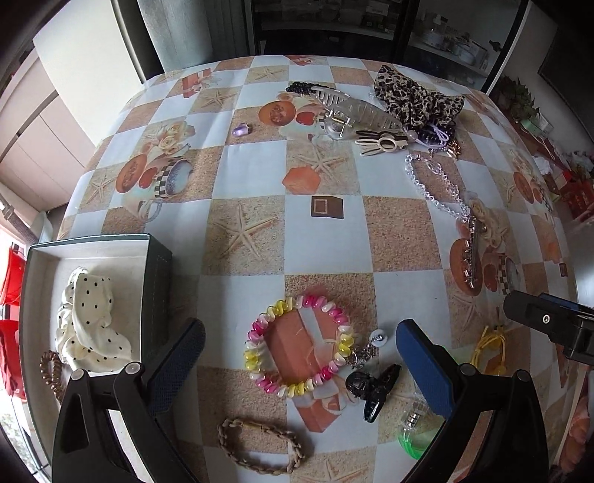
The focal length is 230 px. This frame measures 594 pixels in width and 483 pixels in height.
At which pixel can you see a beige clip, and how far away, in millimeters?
[382,143], 202 millimeters

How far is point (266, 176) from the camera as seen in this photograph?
0.620ft

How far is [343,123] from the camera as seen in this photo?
191 millimetres

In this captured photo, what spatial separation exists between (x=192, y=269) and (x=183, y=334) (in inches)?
3.35

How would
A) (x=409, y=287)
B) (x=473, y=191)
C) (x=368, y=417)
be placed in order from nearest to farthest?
1. (x=368, y=417)
2. (x=409, y=287)
3. (x=473, y=191)

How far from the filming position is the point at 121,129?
22.1 cm

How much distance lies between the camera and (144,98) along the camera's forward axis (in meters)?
0.249

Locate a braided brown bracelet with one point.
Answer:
(260, 444)

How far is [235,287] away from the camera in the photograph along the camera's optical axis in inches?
6.17

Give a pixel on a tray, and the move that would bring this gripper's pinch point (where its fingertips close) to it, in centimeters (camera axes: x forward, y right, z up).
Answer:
(158,268), offset (0.8, -9.9, 2.5)

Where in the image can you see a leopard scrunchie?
(416, 97)

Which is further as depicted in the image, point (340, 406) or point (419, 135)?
point (419, 135)

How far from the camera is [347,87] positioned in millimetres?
249

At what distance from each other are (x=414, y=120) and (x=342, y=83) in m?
0.131

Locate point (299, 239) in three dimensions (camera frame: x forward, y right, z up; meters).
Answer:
(0.169, 0.000, 0.010)

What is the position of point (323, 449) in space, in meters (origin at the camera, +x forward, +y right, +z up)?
(0.117, 0.016, -0.137)

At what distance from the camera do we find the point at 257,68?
26.9cm

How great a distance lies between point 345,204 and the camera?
0.592 ft

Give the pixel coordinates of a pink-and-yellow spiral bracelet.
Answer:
[297, 344]

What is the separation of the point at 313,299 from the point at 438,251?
114mm

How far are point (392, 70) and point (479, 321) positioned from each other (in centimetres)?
29.4

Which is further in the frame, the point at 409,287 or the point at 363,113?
the point at 363,113

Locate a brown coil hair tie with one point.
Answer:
(52,373)
